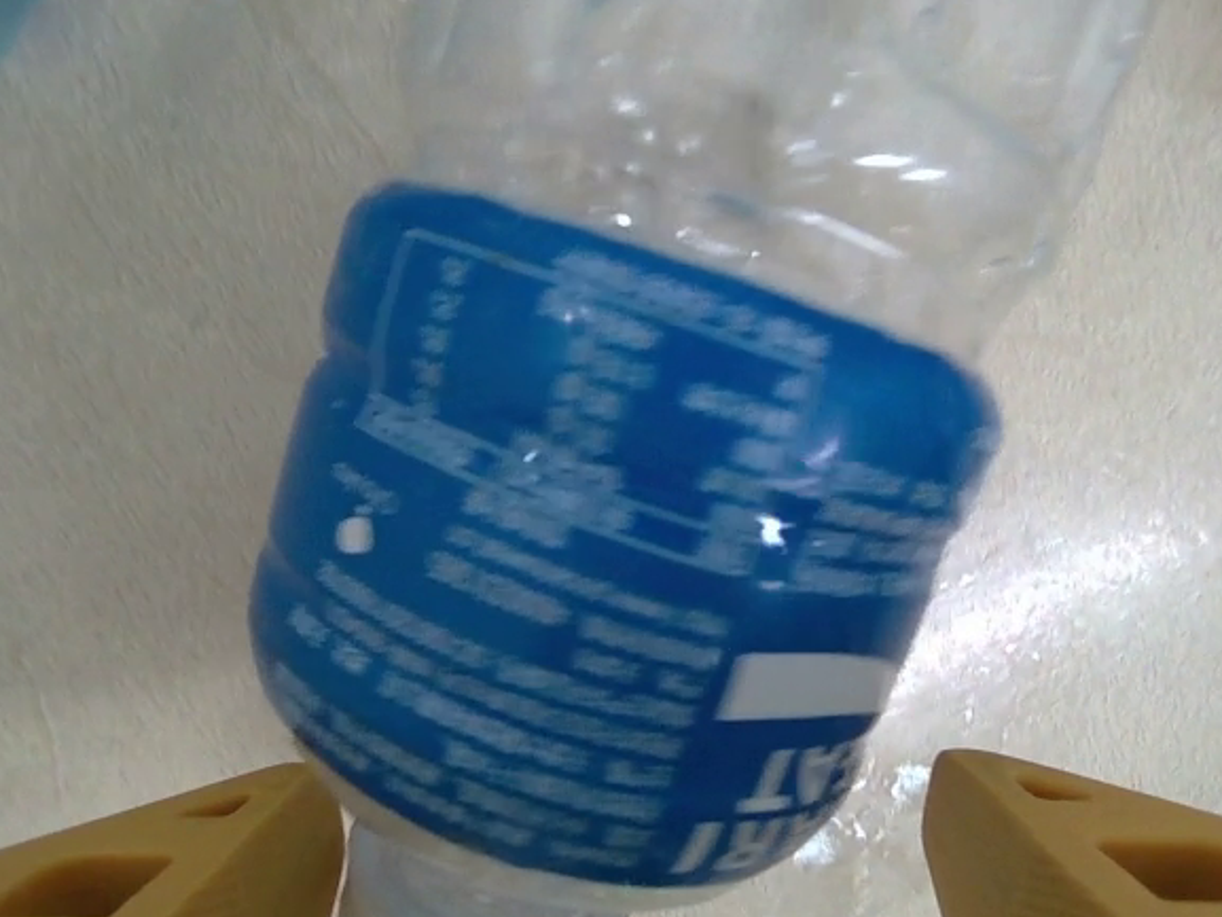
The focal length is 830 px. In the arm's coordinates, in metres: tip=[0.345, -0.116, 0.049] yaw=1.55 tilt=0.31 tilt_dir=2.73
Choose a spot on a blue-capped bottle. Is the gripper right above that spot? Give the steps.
Blue-capped bottle: at (649, 430)
Where the gripper would land: (599, 678)
Offset right in the image: about -0.002 m
Offset up in the image: about 0.044 m
Image right, in the arm's axes = (cos(yaw), sin(yaw)) = (cos(1.55), sin(1.55)) = (0.021, 1.000)
Image up, in the arm's axes = (-sin(yaw), cos(yaw)) = (-1.000, 0.021)
Move = offset right * image right + offset up * image up = -0.002 * (0.021, 1.000) + 0.044 * (-1.000, 0.021) = (-0.044, -0.001) m
Goal = tip + move = (0.345, -0.116) + (-0.044, -0.001) = (0.301, -0.117) m
Distance to move = sqrt((-0.044)^2 + (-0.001)^2) = 0.044 m
Lined up (within 0.02 m)? 0.044 >= 0.02, so no
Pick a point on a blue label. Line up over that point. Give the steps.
Blue label: at (619, 507)
Where the gripper would land: (599, 678)
Offset right in the image: about -0.004 m
Offset up in the image: about 0.038 m
Image right, in the arm's axes = (cos(yaw), sin(yaw)) = (cos(1.55), sin(1.55)) = (0.021, 1.000)
Image up, in the arm's axes = (-sin(yaw), cos(yaw)) = (-1.000, 0.021)
Move = offset right * image right + offset up * image up = -0.004 * (0.021, 1.000) + 0.038 * (-1.000, 0.021) = (-0.038, -0.003) m
Goal = tip + move = (0.345, -0.116) + (-0.038, -0.003) = (0.307, -0.119) m
Distance to move = sqrt((-0.038)^2 + (-0.003)^2) = 0.038 m
Lined up before moving (within 0.02 m)? 0.038 >= 0.02, so no
